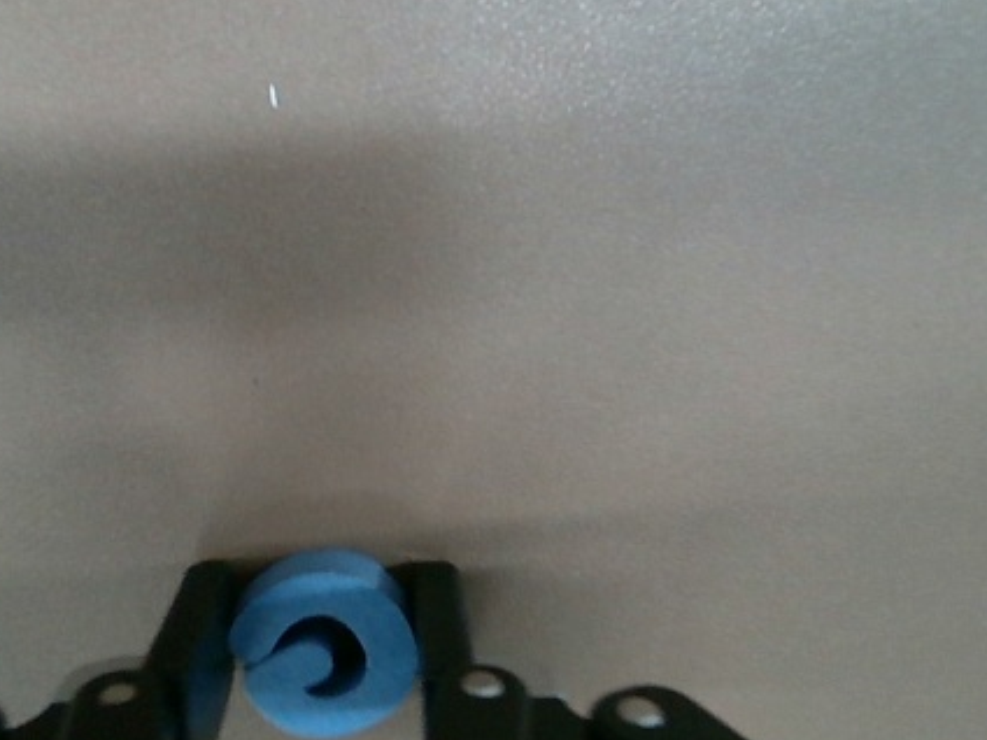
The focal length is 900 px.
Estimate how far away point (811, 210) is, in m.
0.143
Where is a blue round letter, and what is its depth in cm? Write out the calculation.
Pixel: (320, 645)
Endpoints: (294, 555), (353, 733)
Size in pixels = sqrt((353 - 294)^2 + (733 - 555)^2) = 188 px
Physical size: about 3.2 cm
Distance = focal length * physical size / size in pixels = 900 * 3.2 / 188 = 15.3 cm
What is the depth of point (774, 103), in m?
0.140
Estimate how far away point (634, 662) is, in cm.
15.9
